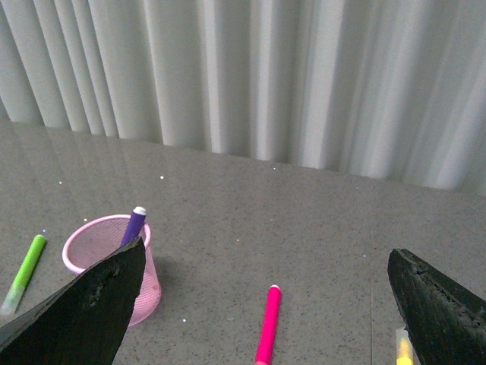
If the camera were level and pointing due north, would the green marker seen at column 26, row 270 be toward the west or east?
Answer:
west
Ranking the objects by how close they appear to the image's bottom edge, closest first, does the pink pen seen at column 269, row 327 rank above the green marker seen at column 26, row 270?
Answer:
yes
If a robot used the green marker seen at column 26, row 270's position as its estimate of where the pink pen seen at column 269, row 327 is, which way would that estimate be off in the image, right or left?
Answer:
left
